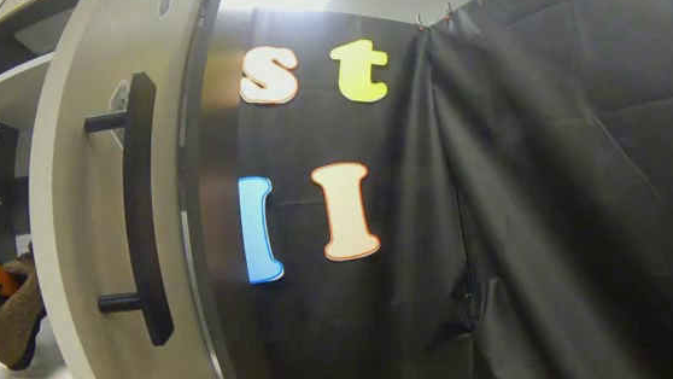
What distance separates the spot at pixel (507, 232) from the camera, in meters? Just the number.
0.895
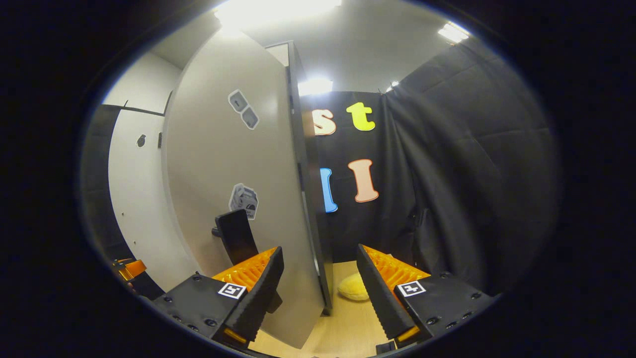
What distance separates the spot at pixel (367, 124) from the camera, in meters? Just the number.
1.056
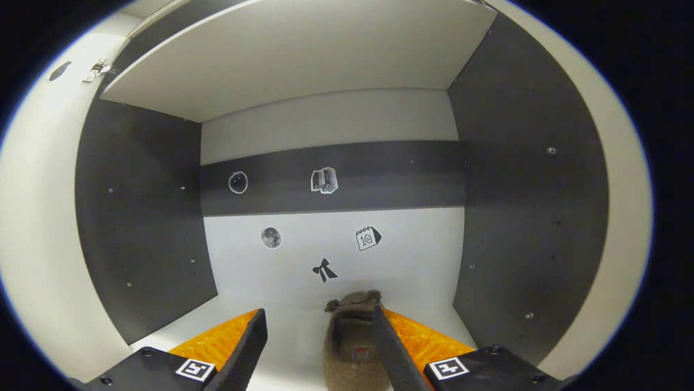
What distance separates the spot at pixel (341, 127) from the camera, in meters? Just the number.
0.364
